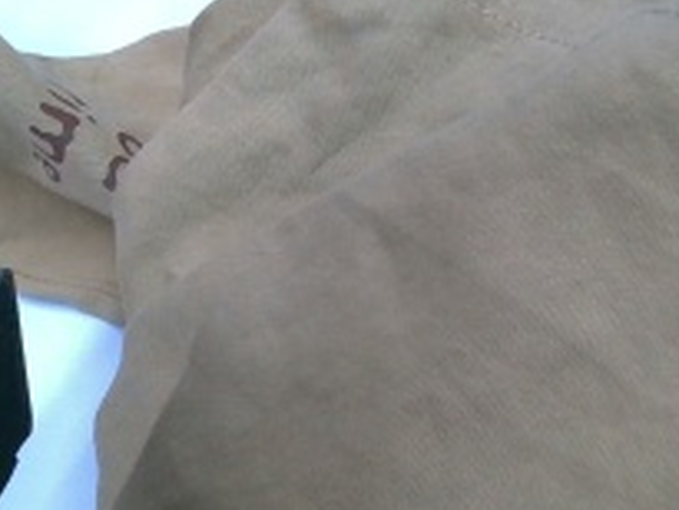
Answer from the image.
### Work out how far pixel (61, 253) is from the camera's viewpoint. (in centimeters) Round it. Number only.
19

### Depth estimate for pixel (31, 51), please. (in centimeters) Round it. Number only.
23

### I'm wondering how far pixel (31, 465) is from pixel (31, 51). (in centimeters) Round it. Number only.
13

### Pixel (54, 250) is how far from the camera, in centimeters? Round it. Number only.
19

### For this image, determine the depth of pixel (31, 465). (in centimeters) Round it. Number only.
16

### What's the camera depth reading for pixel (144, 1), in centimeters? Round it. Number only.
23

